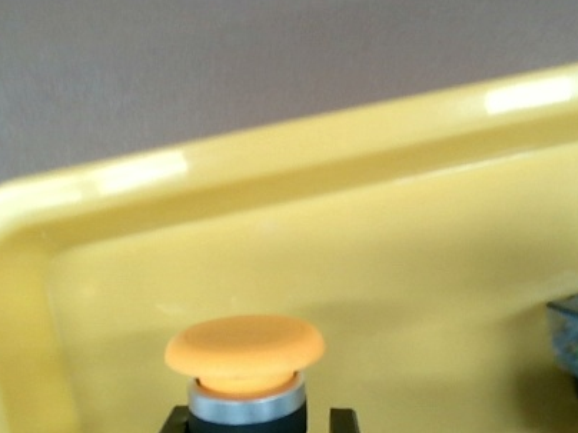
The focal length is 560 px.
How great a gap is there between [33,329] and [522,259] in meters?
0.176

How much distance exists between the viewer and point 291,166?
169mm

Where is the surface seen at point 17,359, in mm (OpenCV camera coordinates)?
(-89, 47, 181)

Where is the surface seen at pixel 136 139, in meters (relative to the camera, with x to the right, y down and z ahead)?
(-0.054, -0.027, 0.198)

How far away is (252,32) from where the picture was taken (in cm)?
19.8

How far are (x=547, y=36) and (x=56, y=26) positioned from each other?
0.175 meters

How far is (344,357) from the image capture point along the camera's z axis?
0.200m

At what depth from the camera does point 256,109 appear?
7.83 inches

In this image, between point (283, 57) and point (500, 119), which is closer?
point (500, 119)

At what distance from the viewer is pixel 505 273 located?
20.1 cm

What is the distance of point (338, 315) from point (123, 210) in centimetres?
8.3

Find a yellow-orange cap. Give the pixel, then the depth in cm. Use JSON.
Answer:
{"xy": [245, 375], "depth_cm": 12.0}

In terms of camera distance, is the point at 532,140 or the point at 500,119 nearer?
the point at 500,119

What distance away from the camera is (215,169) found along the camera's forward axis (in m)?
0.169

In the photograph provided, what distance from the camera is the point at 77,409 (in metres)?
0.198

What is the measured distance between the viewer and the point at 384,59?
200 millimetres

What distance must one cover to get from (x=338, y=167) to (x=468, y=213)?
5.6 cm
